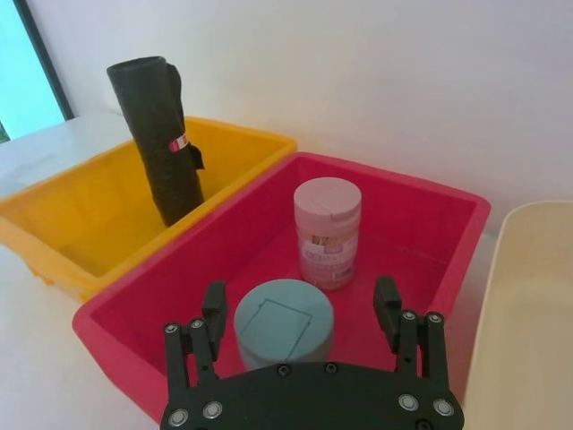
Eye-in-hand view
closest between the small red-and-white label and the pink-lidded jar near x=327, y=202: The pink-lidded jar.
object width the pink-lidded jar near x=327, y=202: 4.5cm.
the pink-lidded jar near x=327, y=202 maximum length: 8.7cm.
